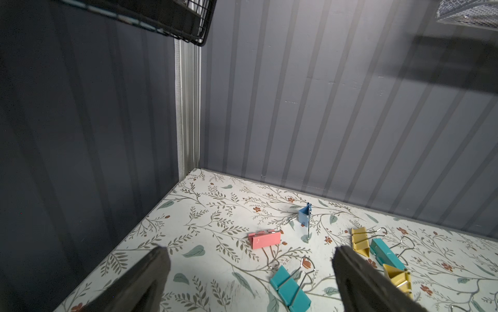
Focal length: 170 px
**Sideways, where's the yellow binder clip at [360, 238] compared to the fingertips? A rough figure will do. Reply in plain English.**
204 millimetres to the right, approximately.

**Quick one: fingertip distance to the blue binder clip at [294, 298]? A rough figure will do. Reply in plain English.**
Roughly 181 millimetres.

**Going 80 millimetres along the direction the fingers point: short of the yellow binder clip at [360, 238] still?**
yes

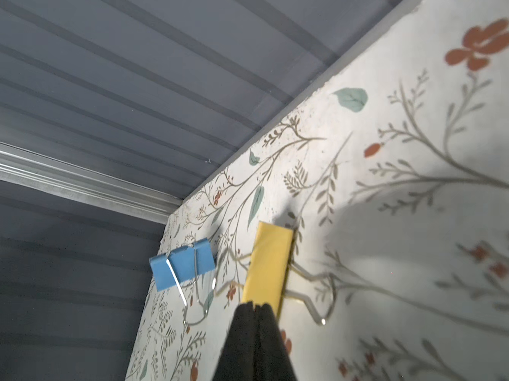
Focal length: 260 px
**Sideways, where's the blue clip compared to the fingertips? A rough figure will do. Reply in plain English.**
54 millimetres to the left, approximately.

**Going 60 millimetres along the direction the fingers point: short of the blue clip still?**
yes

